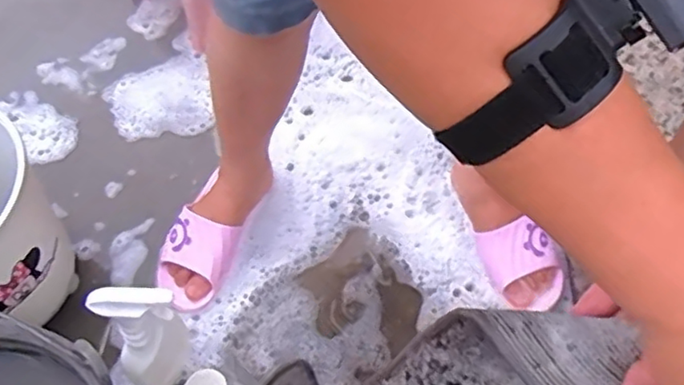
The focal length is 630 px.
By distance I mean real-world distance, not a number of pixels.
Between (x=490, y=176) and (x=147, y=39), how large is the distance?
0.95m

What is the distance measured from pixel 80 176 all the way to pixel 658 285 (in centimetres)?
86.0

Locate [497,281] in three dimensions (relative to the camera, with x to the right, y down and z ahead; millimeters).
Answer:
(208, 119, 856)

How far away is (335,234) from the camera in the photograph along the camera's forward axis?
90.9 cm

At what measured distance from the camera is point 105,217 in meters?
0.91

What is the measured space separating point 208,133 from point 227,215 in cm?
20.0

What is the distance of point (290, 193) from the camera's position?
3.075 feet

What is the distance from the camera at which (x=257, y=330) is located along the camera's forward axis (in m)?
0.84

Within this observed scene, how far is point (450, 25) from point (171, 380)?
2.305ft

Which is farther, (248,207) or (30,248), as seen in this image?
(248,207)

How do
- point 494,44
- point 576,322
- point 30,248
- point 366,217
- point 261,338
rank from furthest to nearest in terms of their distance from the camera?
point 366,217 → point 261,338 → point 30,248 → point 576,322 → point 494,44

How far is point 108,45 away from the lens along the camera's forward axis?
42.16 inches

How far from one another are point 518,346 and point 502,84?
212 millimetres

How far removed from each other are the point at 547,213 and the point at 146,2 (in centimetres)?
103.2

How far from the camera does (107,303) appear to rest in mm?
629

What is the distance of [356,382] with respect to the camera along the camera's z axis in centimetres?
80.9

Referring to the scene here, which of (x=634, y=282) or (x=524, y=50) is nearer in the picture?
(x=524, y=50)

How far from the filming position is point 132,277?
859 mm

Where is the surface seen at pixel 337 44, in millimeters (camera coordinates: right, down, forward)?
(-7, -255, 1083)

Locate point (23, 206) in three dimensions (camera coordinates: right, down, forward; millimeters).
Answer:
(-335, 15, 661)

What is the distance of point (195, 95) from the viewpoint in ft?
3.37

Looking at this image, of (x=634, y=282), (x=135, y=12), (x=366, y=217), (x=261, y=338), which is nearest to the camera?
(x=634, y=282)

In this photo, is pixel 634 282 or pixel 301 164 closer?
pixel 634 282
